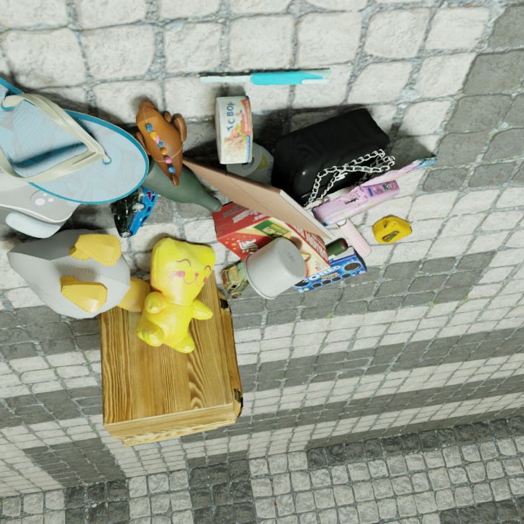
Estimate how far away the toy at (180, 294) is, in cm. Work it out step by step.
Edge pixels: (194, 243), (173, 349)
True size across the line of sight ≈ 18.9 cm
Size in the image = √((194 − 173)² + (349 − 243)²) = 108 px
Focal length ≈ 670 px
Distance = focal length × true size ÷ size in the image = 670 × 18.9 ÷ 108 = 117.2 cm
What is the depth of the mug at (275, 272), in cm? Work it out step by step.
Edge pixels: (249, 284), (300, 252)
True size across the line of sight ≈ 9.9 cm
Size in the image = √((300 − 249)² + (284 − 252)²) = 60 px
Distance = focal length × true size ÷ size in the image = 670 × 9.9 ÷ 60 = 110.5 cm
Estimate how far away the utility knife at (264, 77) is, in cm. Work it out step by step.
Edge pixels: (201, 81), (330, 75)
True size across the line of sight ≈ 16.3 cm
Size in the image = √((330 − 201)² + (81 − 75)²) = 129 px
Distance = focal length × true size ÷ size in the image = 670 × 16.3 ÷ 129 = 84.7 cm
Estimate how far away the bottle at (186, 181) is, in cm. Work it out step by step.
Edge pixels: (143, 181), (221, 203)
True size across the line of sight ≈ 12.0 cm
Size in the image = √((221 − 143)² + (203 − 181)²) = 81 px
Distance = focal length × true size ÷ size in the image = 670 × 12.0 ÷ 81 = 99.3 cm
